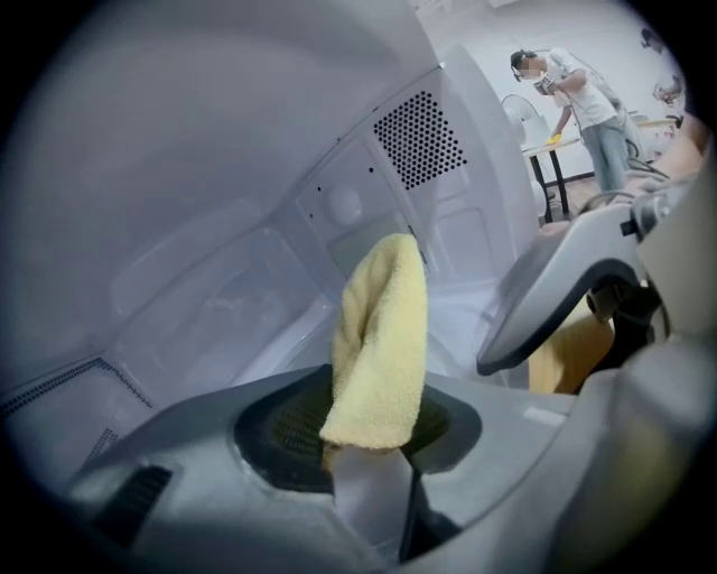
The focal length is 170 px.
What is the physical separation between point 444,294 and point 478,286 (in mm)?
35

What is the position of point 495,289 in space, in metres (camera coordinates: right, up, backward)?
(0.123, -0.005, -0.128)

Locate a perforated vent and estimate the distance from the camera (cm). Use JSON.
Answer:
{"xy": [420, 141], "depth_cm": 9.4}

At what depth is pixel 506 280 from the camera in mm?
118

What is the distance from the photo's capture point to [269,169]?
0.139 m

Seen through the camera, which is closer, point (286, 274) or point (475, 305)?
point (475, 305)

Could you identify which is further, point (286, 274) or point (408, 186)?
point (286, 274)

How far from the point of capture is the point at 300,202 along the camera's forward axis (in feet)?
0.592

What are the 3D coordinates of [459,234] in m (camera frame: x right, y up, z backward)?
(0.081, 0.040, -0.120)

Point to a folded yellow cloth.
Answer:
[374, 349]

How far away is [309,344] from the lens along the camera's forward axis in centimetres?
21.7

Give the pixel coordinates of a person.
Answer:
[573, 101]

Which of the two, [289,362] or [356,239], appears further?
[289,362]

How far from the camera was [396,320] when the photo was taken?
68 mm

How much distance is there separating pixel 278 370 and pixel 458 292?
234 millimetres

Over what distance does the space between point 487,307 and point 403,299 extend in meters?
0.110

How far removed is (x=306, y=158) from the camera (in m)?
0.133

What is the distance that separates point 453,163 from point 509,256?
84 millimetres

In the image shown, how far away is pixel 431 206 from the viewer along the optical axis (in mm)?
118

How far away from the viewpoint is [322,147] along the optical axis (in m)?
0.123
